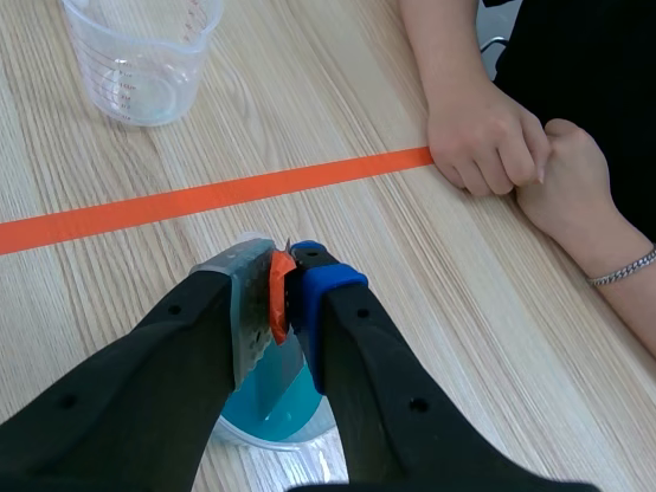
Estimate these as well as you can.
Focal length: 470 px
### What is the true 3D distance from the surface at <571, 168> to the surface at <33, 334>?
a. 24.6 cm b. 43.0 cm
b

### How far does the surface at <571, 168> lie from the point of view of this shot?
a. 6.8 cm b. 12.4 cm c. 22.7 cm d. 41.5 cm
d

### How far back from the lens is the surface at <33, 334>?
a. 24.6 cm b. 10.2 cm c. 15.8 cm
a

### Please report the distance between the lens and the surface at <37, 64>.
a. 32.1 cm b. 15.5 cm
a

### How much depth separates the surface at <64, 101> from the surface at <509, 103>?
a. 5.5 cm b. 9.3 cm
b

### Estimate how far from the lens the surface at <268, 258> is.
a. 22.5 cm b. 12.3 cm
b

